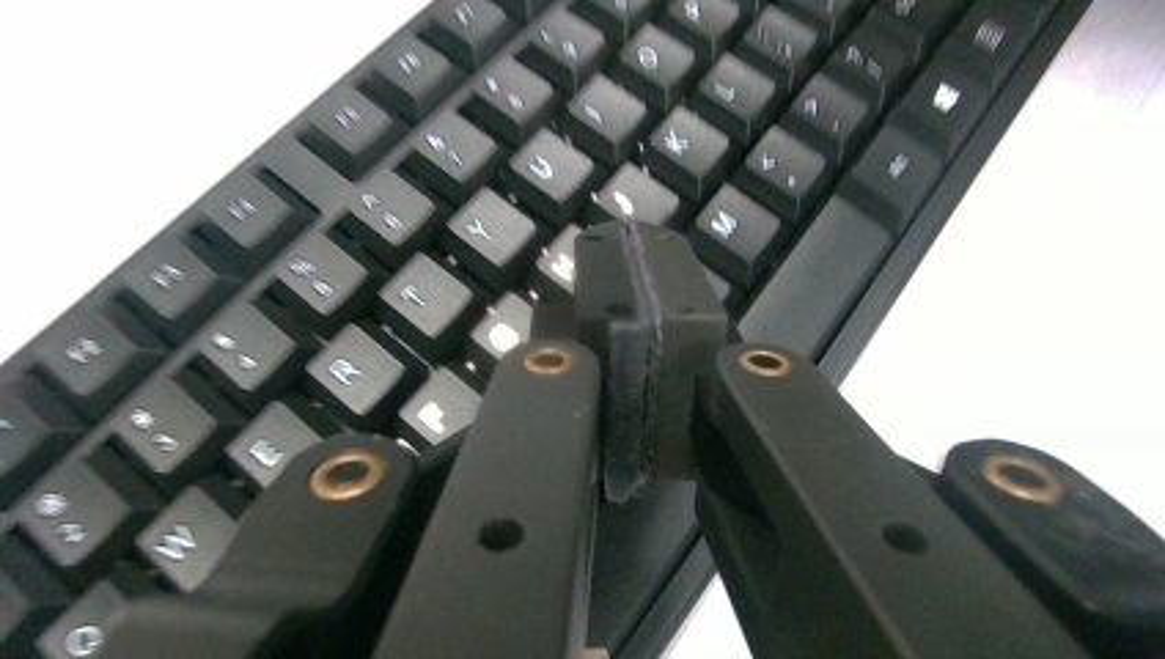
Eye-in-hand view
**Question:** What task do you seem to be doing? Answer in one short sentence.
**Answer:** I seem to be reaching down to a keyboard with my gripper closed, perhaps to press a key.

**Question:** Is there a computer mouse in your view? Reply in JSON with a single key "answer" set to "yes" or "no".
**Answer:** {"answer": "no"}

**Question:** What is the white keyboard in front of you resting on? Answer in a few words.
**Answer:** The keyboard is black; it's on a white surface.

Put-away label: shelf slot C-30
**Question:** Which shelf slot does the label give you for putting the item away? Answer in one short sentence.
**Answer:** The label gives shelf slot C-30.

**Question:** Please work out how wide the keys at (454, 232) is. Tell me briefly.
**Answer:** Best guess: 1.7 cm.

